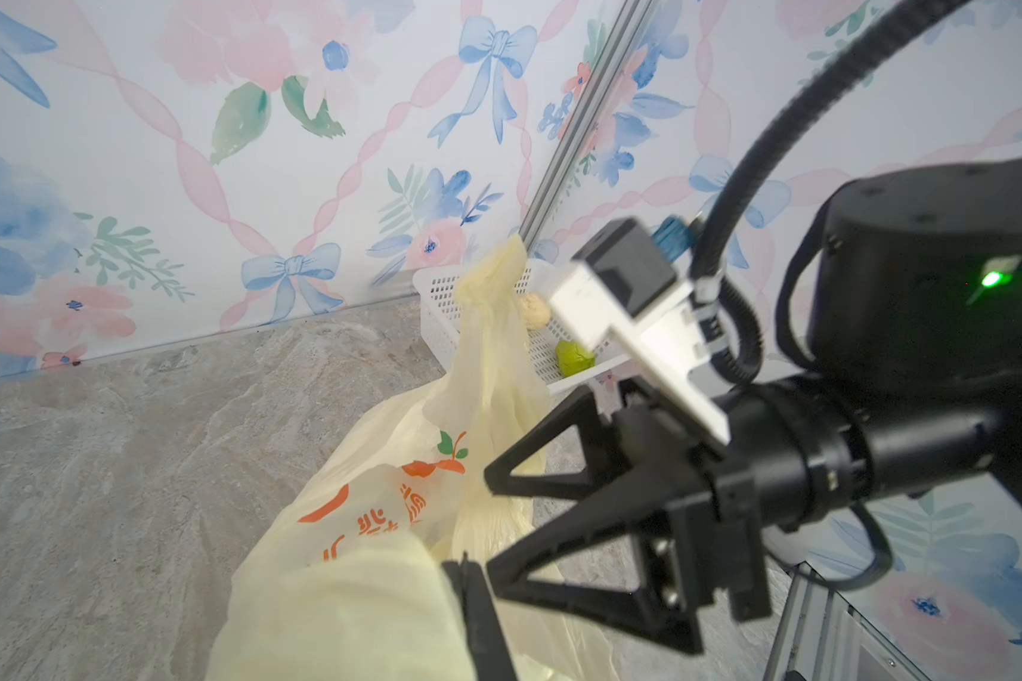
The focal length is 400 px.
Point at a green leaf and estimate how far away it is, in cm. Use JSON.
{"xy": [244, 113], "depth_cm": 42.5}
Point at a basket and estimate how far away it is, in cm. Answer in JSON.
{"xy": [435, 279], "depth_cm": 64.4}
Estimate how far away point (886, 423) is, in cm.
15.0
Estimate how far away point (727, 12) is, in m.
0.578
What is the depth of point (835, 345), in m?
0.153
